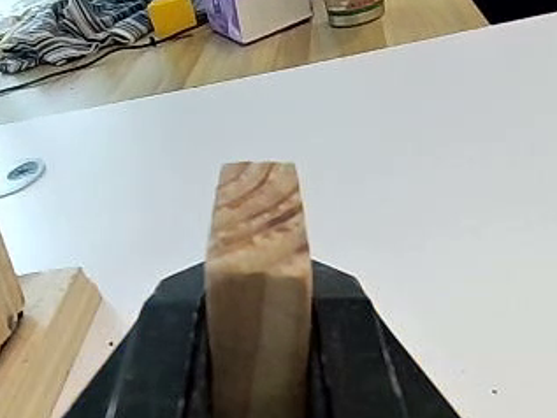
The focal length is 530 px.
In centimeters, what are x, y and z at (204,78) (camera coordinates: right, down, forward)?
(-8.1, -14.1, 59.2)

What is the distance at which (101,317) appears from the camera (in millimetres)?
257

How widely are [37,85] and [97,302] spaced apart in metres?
0.524

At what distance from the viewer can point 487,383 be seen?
0.635 ft

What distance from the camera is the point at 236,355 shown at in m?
0.069

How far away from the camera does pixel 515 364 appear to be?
0.650 ft

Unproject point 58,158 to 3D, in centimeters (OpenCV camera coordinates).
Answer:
(-17.5, -4.0, 42.1)

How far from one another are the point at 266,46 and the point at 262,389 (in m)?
0.600

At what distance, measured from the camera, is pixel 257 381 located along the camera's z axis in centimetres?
7.0

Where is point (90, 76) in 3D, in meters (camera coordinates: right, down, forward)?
(-0.234, -0.164, 0.670)

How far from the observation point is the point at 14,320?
0.226m

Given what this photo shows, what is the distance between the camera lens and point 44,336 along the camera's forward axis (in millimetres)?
224

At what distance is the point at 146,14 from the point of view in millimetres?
782

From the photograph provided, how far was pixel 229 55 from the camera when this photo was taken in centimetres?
63.5
